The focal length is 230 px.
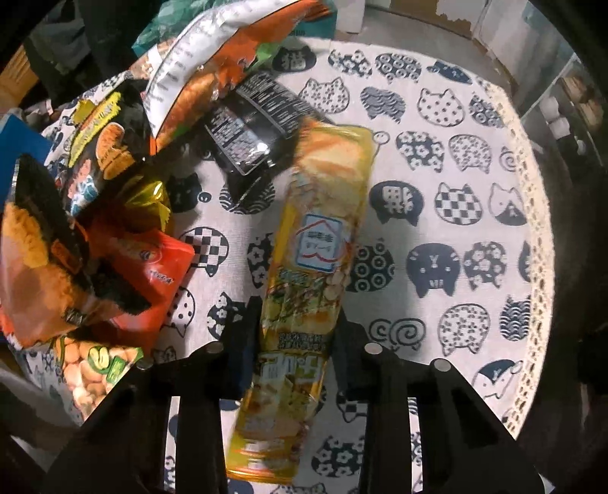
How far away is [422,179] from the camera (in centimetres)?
14.5

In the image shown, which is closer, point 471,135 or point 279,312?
point 279,312

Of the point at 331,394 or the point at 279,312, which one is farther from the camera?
the point at 331,394

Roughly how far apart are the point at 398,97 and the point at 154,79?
0.603ft

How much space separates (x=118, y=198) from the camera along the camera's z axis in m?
0.110

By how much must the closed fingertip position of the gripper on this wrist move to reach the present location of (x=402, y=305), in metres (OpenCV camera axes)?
(0.066, 0.000, 0.002)

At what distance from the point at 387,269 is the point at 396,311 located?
27 millimetres

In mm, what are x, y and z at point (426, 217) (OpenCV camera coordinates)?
(89, -19, 139)

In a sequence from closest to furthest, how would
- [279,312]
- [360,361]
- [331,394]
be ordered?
[360,361] → [279,312] → [331,394]

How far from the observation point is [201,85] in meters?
0.119

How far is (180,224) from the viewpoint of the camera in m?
0.157

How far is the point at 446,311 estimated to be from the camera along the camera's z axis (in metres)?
0.125

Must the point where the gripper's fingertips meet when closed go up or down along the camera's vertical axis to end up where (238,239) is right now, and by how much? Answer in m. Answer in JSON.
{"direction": "up", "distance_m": 0.041}

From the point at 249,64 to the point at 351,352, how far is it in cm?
19.4

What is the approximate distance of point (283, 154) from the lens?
0.132m

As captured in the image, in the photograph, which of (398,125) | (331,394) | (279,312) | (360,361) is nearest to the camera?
(360,361)

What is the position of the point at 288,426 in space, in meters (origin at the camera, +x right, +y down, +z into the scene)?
(-0.003, 0.080, 0.081)

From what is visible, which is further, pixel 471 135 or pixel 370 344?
pixel 471 135

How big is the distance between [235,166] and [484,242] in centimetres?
17.7

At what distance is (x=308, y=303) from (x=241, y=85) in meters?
0.153

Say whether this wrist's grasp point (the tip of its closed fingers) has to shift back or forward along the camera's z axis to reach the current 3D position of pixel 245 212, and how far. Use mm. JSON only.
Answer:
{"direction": "forward", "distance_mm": 25}

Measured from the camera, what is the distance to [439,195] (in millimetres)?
140

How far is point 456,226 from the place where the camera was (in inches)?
5.26

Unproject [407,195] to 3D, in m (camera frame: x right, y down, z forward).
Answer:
(0.077, -0.034, 0.144)

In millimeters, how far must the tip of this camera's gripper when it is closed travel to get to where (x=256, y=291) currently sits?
30

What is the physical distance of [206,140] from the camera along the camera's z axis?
14.3cm

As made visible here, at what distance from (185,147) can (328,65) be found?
140mm
